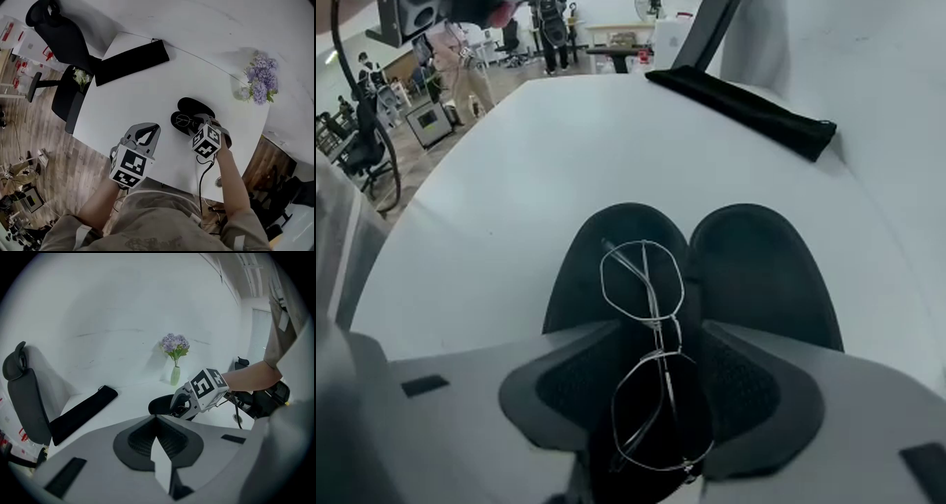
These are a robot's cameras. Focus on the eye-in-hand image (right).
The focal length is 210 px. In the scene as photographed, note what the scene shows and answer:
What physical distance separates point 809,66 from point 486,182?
0.560 m

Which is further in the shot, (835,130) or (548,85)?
(548,85)

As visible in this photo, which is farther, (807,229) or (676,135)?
(676,135)

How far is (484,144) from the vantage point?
0.812 ft

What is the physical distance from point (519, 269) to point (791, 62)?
1.945 feet

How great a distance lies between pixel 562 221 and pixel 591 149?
104mm

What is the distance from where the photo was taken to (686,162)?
21.0 centimetres

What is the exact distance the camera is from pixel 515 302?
14.3cm

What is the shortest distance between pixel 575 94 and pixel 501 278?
0.340 metres

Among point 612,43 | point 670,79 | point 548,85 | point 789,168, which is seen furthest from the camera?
point 612,43

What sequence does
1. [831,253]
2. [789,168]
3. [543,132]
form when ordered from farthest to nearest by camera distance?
[543,132], [789,168], [831,253]

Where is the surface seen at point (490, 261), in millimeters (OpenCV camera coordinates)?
(-114, 9, 160)

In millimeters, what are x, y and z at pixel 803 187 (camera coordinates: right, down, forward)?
(201, -71, 186)

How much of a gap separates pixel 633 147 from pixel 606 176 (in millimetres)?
59

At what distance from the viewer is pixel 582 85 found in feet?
1.117

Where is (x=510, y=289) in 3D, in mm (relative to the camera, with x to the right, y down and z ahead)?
(-88, 29, 147)

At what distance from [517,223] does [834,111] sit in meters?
0.471

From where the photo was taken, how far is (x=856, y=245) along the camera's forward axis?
0.145m

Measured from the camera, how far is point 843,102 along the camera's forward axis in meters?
0.173

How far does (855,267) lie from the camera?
0.445 feet

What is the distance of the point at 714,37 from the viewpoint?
317 mm

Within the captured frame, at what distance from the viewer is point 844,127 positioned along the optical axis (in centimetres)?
18.7

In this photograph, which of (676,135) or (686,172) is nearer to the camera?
(686,172)
